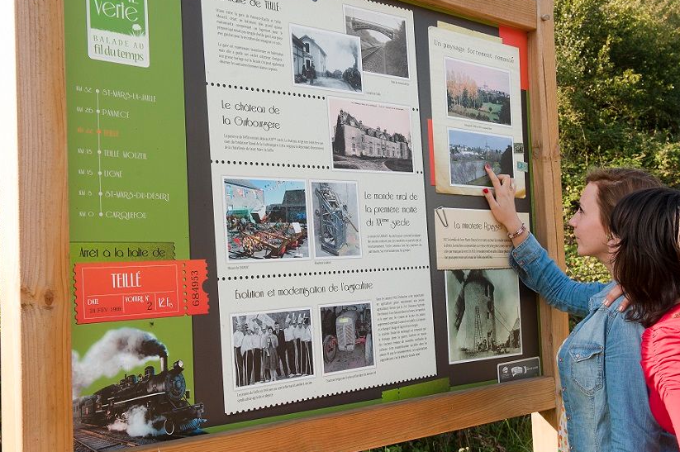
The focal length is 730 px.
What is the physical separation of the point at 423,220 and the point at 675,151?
24.6 ft

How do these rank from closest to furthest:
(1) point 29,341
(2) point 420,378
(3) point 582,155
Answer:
(1) point 29,341, (2) point 420,378, (3) point 582,155

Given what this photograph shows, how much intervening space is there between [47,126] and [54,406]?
56cm

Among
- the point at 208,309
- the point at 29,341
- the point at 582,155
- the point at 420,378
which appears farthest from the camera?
the point at 582,155

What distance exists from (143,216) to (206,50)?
1.46 feet

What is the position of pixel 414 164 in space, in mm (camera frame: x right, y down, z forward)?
(227, -189, 2212)

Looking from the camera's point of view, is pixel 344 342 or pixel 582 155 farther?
pixel 582 155

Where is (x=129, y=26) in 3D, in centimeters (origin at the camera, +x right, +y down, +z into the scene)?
(-48, -46, 169)

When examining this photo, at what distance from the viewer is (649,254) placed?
1.58 metres

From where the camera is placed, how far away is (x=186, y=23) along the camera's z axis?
5.83ft

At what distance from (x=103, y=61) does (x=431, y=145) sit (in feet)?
3.38

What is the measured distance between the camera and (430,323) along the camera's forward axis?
86.5 inches

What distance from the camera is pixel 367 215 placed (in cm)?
206

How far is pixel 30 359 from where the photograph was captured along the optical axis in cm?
145

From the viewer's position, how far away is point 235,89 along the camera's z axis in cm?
183

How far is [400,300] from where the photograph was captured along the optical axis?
6.97 ft

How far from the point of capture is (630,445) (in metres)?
1.63

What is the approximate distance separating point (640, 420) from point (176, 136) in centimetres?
126

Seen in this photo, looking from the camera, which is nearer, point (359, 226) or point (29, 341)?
point (29, 341)

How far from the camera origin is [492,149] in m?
2.48

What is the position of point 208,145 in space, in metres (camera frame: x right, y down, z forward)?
(-0.32, -0.19, 1.78)

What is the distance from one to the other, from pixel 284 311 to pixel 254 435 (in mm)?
312
